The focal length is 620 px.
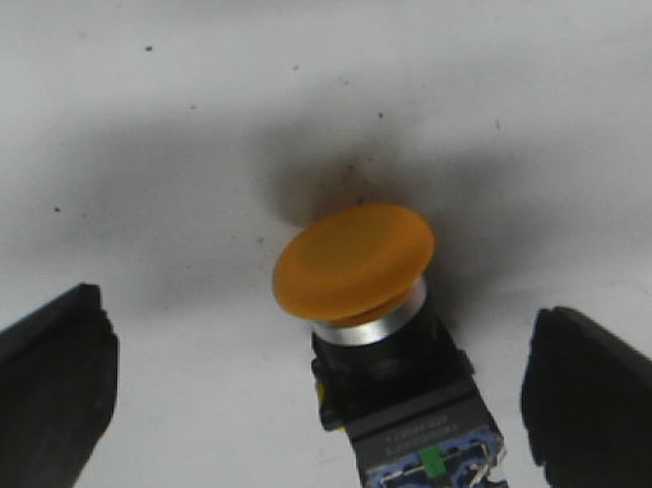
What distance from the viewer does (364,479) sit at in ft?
0.52

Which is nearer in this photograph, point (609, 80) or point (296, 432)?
point (609, 80)

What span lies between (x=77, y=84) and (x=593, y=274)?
14.2 cm

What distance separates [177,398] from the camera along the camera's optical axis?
0.578ft

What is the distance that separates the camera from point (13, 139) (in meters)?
0.14

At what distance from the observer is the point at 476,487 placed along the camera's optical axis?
0.539 feet

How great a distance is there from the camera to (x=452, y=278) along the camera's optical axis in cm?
17.0

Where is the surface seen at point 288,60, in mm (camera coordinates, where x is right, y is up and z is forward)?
(-9, 43, 143)

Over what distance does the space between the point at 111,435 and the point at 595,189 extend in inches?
5.77

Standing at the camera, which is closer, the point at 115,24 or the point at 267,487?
the point at 115,24

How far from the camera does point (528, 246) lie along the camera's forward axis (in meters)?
0.17

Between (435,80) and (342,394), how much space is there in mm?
78

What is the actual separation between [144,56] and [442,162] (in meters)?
0.07

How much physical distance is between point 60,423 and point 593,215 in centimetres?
13.6

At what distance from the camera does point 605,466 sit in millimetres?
87

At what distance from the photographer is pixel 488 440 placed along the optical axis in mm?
158

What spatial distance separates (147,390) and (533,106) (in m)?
0.13

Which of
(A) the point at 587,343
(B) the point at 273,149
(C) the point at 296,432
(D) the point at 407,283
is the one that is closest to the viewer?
(A) the point at 587,343

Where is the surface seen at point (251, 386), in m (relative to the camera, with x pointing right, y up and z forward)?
(-0.020, -0.039, 0.177)

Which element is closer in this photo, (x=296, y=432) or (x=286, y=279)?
(x=286, y=279)

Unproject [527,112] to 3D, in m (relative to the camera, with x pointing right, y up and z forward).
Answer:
(0.050, 0.033, 0.154)

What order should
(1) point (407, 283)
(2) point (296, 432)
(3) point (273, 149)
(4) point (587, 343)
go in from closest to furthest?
1. (4) point (587, 343)
2. (1) point (407, 283)
3. (3) point (273, 149)
4. (2) point (296, 432)

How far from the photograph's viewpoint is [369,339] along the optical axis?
0.14 m
